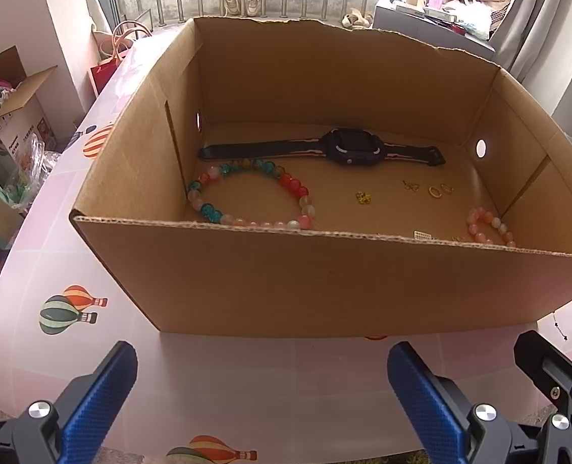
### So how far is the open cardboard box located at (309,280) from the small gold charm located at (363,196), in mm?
It's about 149 mm.

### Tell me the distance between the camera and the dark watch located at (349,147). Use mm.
Its depth is about 256 mm.

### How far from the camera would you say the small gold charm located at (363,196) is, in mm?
I'd estimate 239 mm.

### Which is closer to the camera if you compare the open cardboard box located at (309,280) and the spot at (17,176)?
The open cardboard box located at (309,280) is closest.

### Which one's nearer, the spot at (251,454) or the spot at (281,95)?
The spot at (251,454) is closest.

